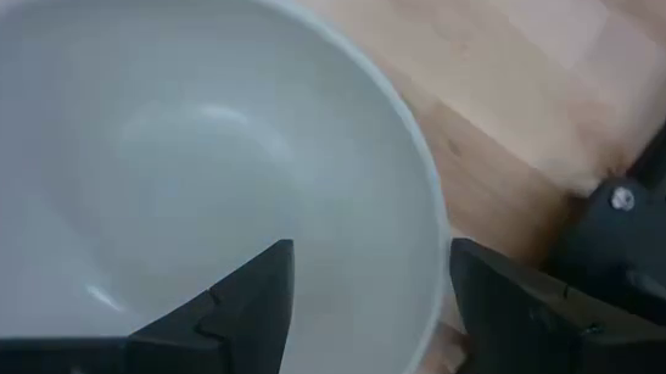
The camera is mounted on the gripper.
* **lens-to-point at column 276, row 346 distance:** 0.09 meters
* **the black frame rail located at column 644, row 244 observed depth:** 0.17 meters
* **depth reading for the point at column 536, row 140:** 0.18 meters
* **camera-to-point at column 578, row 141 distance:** 0.18 meters
